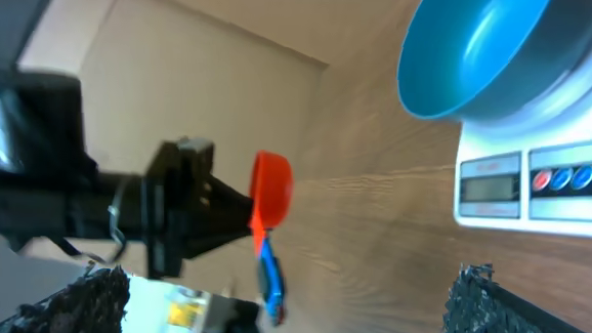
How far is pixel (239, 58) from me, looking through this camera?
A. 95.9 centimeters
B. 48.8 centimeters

A.

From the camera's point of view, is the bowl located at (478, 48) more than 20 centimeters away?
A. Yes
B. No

A.

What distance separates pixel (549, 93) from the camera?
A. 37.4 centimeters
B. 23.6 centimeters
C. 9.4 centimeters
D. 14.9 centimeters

B.

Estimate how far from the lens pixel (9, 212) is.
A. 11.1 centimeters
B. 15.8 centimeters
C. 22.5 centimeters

C.

